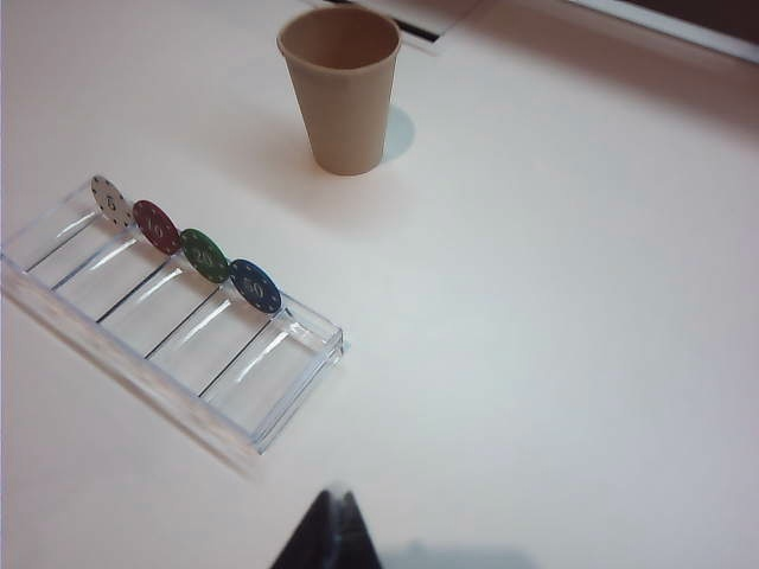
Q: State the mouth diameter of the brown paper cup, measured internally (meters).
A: 0.069
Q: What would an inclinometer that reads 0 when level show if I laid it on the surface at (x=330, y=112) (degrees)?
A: 81
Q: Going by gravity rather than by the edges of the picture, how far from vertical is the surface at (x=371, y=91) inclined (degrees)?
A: 11
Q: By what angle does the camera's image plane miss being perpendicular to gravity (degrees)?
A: 35
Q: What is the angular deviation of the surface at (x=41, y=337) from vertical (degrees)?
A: 90
